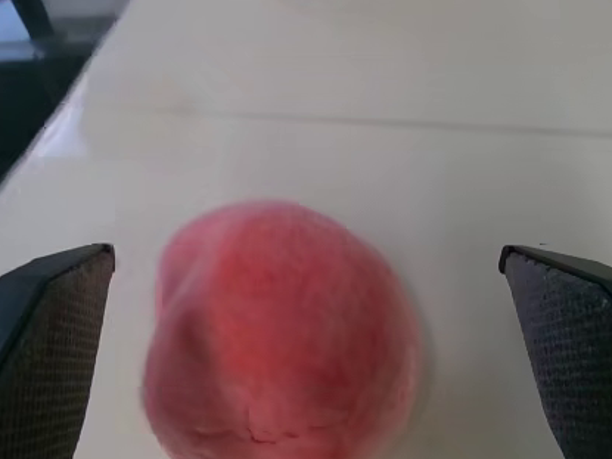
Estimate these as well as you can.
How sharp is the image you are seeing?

Soft and somewhat blurry

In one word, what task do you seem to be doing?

Grasping

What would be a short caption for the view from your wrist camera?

Pink-red peach between gripper fingers

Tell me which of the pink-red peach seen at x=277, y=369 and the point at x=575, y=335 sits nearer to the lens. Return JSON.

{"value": "point at x=575, y=335"}

